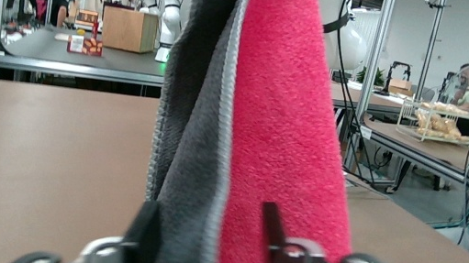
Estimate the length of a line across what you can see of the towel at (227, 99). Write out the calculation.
True size ~ 7.6 cm
Edge pixels: (160, 101), (330, 96)
Size in pixels = sqrt((330 - 160)**2 + (101 - 96)**2) = 170 px
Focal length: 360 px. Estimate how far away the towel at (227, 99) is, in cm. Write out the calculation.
Distance = focal length * true size / size in pixels = 360 * 7.6 / 170 = 16.1 cm
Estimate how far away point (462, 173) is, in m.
1.35
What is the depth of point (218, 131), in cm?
13.3
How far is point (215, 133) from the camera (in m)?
0.13
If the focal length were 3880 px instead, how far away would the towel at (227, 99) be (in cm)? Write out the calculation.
Distance = focal length * true size / size in pixels = 3880 * 7.6 / 170 = 173.5 cm
